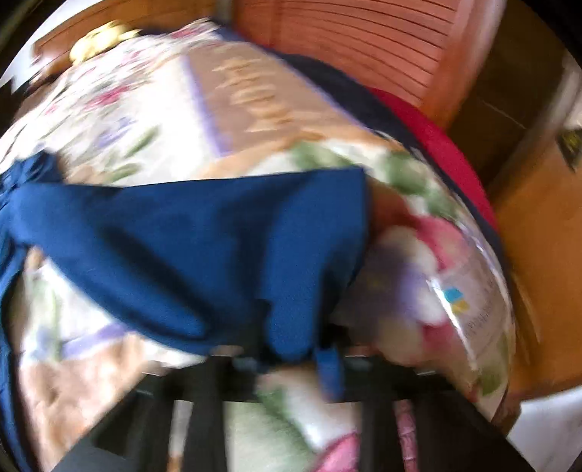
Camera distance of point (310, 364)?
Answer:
About 85 millimeters.
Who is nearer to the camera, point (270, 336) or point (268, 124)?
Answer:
Point (270, 336).
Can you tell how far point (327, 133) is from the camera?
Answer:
About 180 millimeters.
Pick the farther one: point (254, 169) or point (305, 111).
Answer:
Point (305, 111).
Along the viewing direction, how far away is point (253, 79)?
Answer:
About 231 millimeters.
